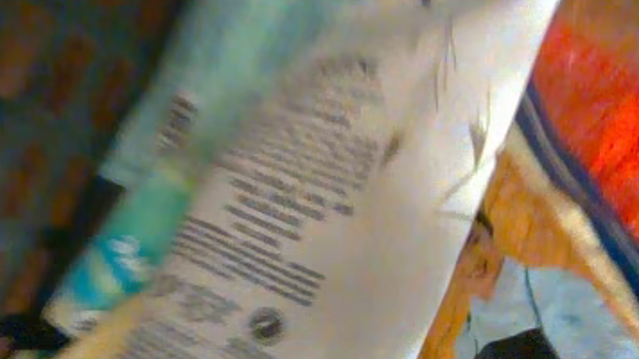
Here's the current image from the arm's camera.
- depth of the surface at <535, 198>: 13.6 centimeters.
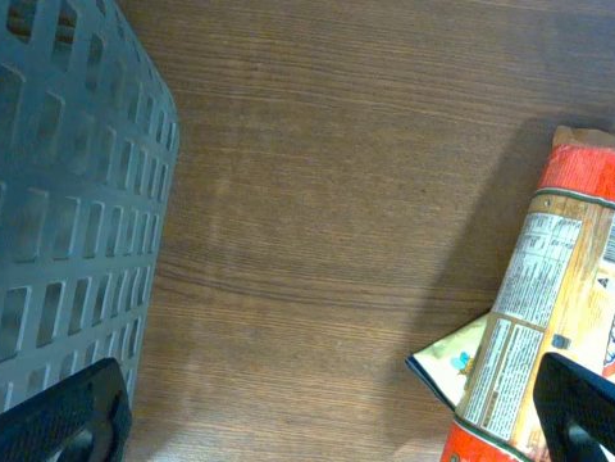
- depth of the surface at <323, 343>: 33.9 centimeters.
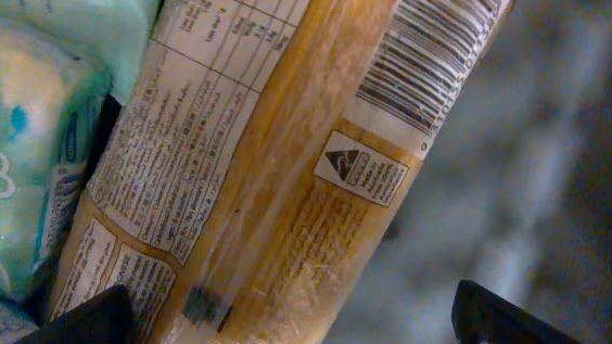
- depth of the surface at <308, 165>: 8.0 centimeters.
